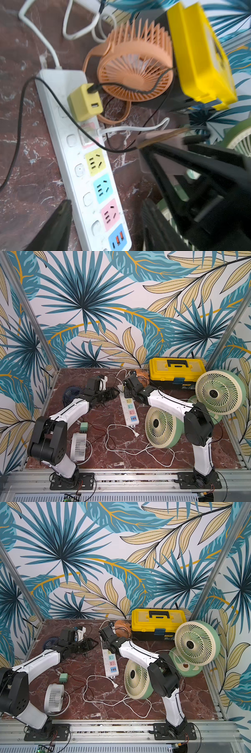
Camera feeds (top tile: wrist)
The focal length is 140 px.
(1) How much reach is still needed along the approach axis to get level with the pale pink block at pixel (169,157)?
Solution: It's 1.6 inches.
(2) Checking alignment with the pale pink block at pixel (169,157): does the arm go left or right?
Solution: Looks like right.
